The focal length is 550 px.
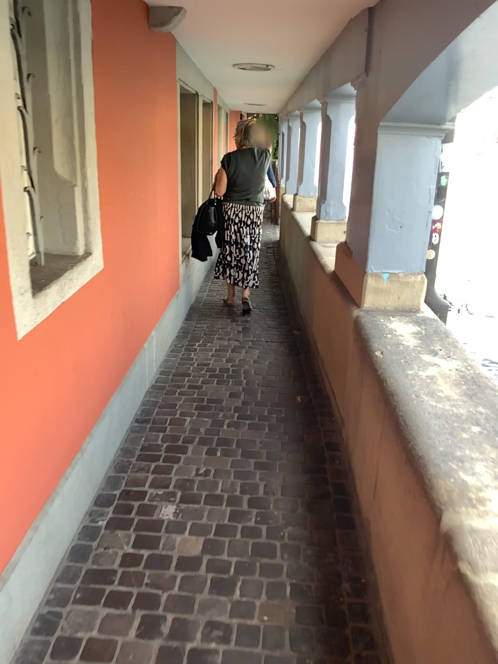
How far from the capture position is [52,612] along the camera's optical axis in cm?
175

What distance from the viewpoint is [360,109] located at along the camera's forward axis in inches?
100.0

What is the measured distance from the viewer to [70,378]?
6.54 ft

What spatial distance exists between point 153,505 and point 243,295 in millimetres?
2779

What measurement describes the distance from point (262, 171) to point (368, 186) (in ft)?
7.56

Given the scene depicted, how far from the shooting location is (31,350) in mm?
1649

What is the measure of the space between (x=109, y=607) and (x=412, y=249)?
6.59ft

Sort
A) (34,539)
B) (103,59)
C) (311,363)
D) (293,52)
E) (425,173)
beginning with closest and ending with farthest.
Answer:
(34,539)
(103,59)
(425,173)
(311,363)
(293,52)

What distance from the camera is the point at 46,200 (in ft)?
6.68

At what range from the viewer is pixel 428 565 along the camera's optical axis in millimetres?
1303

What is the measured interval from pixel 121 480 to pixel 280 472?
72cm

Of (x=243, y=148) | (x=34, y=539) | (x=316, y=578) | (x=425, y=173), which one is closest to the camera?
(x=34, y=539)

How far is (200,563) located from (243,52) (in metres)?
3.62

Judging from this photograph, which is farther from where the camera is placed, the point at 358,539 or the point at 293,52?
the point at 293,52

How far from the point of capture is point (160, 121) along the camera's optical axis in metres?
3.16

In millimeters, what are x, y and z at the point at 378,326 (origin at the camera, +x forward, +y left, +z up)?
(2432, -578, -9)

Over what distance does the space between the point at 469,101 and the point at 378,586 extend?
1.73m

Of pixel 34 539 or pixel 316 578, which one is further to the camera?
pixel 316 578

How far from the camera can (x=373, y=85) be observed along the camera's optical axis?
2447 mm

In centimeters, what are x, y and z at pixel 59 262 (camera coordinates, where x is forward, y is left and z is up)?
(195, 67, 22)

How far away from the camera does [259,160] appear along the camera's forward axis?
468 cm

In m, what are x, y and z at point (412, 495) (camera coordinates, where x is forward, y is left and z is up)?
(1.47, -0.44, -0.45)

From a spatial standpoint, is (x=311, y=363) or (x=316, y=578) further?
(x=311, y=363)
